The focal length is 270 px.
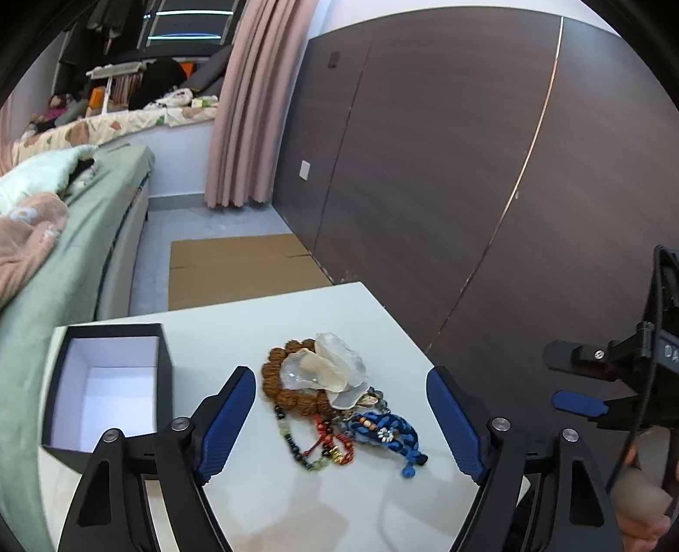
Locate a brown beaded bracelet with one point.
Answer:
[285,386]

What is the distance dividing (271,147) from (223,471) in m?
1.597

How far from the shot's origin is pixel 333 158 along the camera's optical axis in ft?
3.518

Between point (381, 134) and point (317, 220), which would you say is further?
point (317, 220)

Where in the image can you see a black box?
(107, 330)

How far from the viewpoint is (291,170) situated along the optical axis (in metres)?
1.426

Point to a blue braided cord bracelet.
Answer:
[389, 434]

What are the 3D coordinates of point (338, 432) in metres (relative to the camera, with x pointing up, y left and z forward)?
(-0.136, 0.001, 0.205)

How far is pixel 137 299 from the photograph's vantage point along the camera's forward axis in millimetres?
788

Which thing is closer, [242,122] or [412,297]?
[412,297]

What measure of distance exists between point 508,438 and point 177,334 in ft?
0.961

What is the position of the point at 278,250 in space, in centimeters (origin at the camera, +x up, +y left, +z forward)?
(12.9, 30.0, 129.1)

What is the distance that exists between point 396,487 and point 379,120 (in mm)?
971

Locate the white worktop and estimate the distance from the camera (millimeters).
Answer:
(294,312), 320 millimeters

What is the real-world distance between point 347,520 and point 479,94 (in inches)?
32.24

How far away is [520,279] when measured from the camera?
19.29 inches

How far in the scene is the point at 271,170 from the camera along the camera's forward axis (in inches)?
60.79

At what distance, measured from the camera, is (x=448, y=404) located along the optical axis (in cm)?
8.3

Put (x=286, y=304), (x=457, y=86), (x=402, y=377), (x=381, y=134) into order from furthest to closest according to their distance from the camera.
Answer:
(x=381, y=134), (x=457, y=86), (x=286, y=304), (x=402, y=377)

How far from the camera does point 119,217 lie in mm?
587

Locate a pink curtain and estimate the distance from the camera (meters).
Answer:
(259, 104), 1.206 meters

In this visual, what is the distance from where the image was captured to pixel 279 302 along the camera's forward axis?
32.8 centimetres

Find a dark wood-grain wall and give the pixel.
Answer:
[468, 147]
